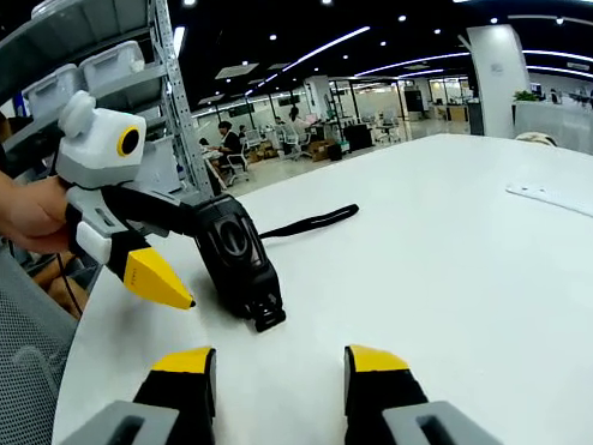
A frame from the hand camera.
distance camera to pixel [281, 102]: 538.8 cm
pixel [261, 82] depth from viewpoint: 522.2 cm
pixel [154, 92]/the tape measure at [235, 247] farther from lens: pixel [154, 92]
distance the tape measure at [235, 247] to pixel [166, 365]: 10.4 cm
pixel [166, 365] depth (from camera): 7.6 cm
